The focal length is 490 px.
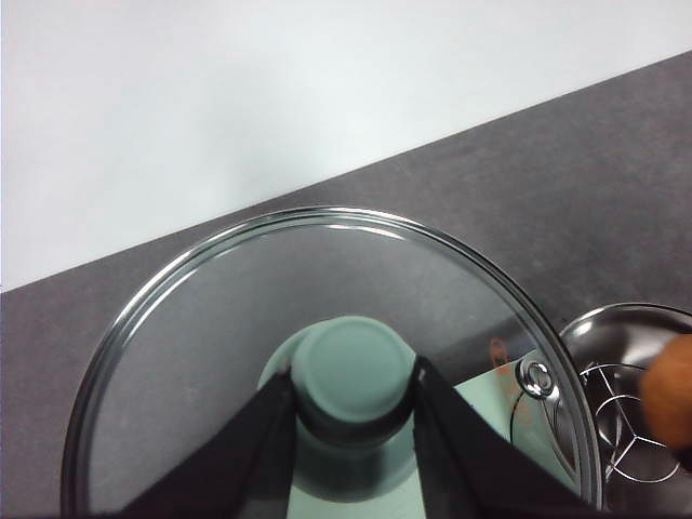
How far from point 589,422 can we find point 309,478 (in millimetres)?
95

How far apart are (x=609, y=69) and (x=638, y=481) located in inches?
22.05

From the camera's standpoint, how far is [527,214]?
22.49 inches

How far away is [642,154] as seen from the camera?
0.61 metres

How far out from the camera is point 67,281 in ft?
1.84

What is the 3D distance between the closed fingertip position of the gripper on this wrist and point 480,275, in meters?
0.08

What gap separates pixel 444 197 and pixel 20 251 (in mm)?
475

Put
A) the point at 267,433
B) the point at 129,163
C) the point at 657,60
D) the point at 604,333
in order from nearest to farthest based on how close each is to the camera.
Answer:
the point at 267,433
the point at 604,333
the point at 129,163
the point at 657,60

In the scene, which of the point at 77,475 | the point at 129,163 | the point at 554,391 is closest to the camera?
the point at 77,475

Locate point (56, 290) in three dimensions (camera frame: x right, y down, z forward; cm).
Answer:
(-33.5, 3.4, 55.6)

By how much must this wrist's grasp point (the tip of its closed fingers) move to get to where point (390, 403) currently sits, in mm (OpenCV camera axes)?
(7, 1, -18)

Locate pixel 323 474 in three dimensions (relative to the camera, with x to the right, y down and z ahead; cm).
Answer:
(-0.7, 5.2, 11.9)

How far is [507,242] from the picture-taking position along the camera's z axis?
0.55 m

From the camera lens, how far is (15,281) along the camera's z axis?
0.56 meters

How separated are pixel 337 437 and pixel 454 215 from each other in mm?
494

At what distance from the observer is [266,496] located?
0.309 feet

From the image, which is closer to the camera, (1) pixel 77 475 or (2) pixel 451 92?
(1) pixel 77 475

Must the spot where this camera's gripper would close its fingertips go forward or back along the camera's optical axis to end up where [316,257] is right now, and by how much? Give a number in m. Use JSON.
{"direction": "forward", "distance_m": 0.061}

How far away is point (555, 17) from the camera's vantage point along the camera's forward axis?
57.9 cm

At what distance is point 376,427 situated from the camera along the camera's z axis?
10.5 cm

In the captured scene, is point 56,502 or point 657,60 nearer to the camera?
point 56,502

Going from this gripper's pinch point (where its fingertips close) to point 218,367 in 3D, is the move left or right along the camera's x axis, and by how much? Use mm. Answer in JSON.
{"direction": "left", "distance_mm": 50}

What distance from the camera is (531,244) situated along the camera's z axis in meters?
0.55

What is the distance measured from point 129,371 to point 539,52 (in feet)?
2.02

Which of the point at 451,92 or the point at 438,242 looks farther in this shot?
the point at 451,92

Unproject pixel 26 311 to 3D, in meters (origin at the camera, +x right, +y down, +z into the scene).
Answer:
(-0.360, 0.057, 0.542)

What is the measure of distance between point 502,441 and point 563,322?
0.45m
